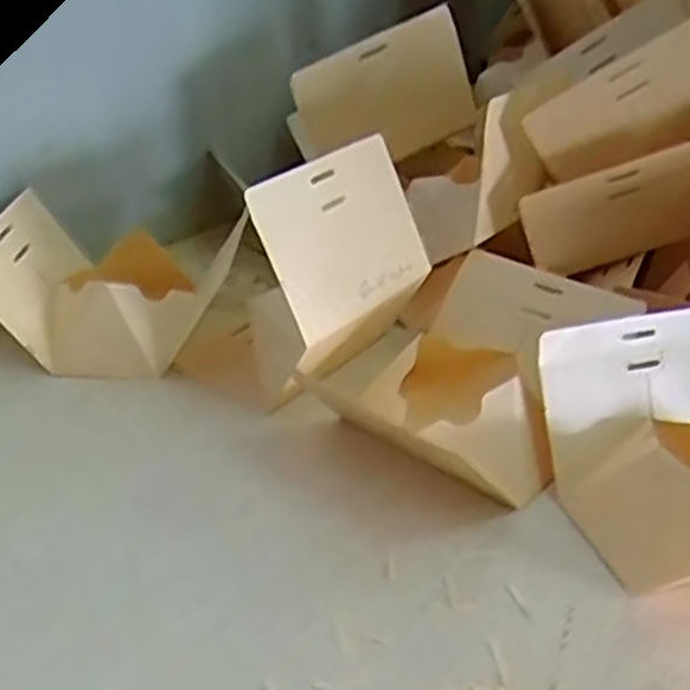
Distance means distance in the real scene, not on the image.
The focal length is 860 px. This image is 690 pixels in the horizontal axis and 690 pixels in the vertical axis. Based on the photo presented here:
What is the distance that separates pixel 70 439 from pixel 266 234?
0.168m

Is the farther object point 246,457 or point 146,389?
point 146,389

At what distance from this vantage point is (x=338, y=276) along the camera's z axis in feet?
1.667

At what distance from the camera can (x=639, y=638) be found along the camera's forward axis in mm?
386

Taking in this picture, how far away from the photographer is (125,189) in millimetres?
701

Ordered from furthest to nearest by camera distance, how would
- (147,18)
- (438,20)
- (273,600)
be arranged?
(147,18), (438,20), (273,600)

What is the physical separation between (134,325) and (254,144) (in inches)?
10.67

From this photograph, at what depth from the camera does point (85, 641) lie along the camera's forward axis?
37.7 centimetres

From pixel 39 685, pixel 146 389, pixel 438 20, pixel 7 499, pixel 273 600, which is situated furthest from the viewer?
pixel 438 20

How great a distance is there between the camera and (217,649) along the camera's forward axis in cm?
37.7

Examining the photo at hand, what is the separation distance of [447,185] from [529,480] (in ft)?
0.723

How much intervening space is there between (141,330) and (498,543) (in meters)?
0.273

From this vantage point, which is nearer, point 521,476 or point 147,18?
point 521,476

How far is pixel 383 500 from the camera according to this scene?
0.459m

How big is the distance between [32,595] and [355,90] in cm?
40.4

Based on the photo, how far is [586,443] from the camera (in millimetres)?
461

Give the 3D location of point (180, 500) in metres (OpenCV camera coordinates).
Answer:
(-0.088, 0.084, 0.455)

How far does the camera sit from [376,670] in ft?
1.221

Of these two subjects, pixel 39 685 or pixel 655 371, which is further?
pixel 655 371

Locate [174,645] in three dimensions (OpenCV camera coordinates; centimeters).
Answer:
(-7.6, 13.4, 37.7)

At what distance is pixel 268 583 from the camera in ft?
1.343

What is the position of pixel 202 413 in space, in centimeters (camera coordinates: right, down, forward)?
(-9.0, 4.3, 53.6)

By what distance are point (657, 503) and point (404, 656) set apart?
0.144m
